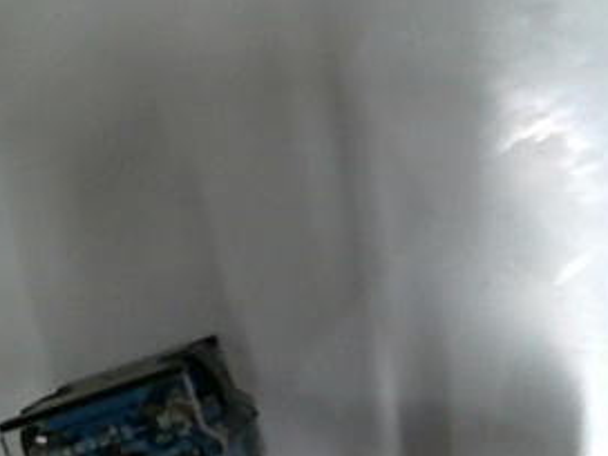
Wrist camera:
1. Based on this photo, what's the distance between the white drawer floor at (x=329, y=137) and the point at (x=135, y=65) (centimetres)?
4
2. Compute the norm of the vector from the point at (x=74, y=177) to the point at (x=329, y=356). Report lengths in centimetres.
6
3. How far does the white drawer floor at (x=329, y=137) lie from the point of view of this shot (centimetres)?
15
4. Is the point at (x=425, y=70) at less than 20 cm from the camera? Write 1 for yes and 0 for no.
1
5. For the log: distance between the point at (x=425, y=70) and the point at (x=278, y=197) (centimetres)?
3
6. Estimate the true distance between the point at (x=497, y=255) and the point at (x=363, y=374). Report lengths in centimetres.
3
